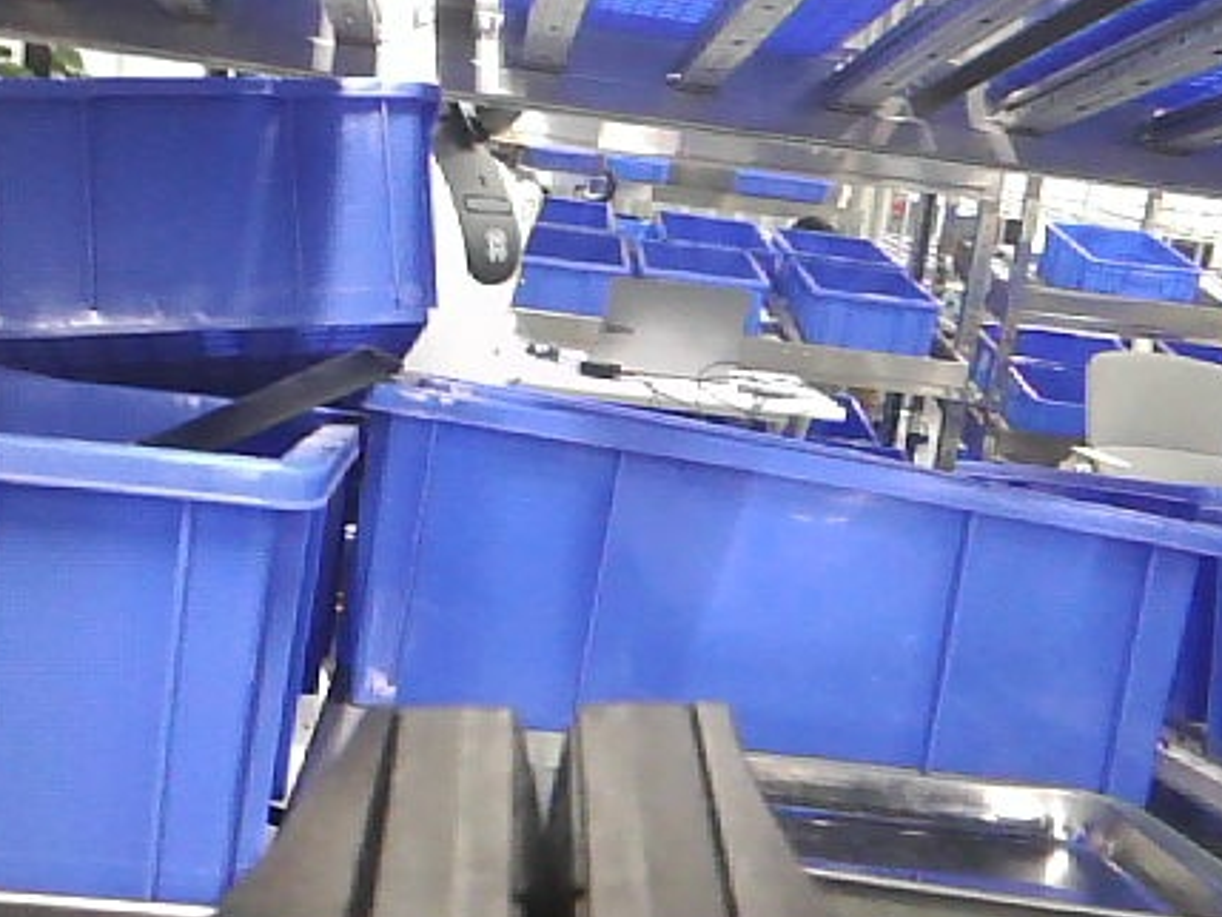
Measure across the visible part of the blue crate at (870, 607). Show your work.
True size: about 44.8 cm
Edge pixels: (361, 537), (1173, 650)
Size in pixels = sqrt((1173 - 361)^2 + (650 - 537)^2) = 820 px
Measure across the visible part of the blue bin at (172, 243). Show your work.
True size: about 17.5 cm
Edge pixels: (171, 332), (175, 81)
Size in pixels = sqrt((175 - 171)^2 + (332 - 81)^2) = 251 px
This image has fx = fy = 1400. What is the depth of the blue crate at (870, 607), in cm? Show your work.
Distance = focal length * true size / size in pixels = 1400 * 44.8 / 820 = 76.5 cm
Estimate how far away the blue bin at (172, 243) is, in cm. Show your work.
Distance = focal length * true size / size in pixels = 1400 * 17.5 / 251 = 97.6 cm
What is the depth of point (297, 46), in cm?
127.3
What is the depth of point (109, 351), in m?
0.961
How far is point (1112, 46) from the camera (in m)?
1.090
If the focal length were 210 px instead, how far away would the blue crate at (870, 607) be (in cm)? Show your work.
Distance = focal length * true size / size in pixels = 210 * 44.8 / 820 = 11.5 cm
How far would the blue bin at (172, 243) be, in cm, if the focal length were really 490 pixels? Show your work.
Distance = focal length * true size / size in pixels = 490 * 17.5 / 251 = 34.2 cm
